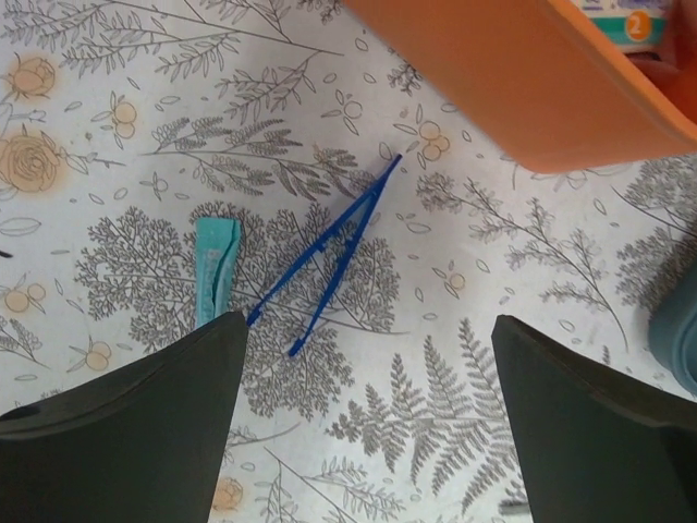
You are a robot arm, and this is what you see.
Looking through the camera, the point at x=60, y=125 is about 22.7 centimeters away.
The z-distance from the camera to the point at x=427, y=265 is 22.3 centimeters.
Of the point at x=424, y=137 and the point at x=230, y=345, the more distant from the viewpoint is the point at x=424, y=137.
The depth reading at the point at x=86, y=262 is 23.3 centimeters.
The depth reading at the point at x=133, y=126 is 22.5 centimeters.
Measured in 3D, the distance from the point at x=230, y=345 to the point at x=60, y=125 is 16.2 centimeters.
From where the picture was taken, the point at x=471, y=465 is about 23.2 centimeters away.
